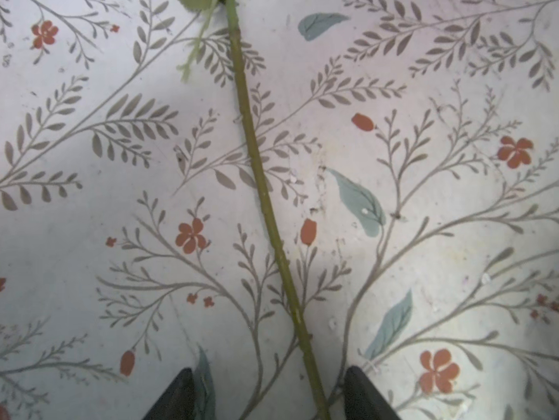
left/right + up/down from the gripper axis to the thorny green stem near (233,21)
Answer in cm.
left: 1.4 centimetres; up: 11.5 centimetres

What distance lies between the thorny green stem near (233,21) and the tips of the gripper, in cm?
14.4 centimetres

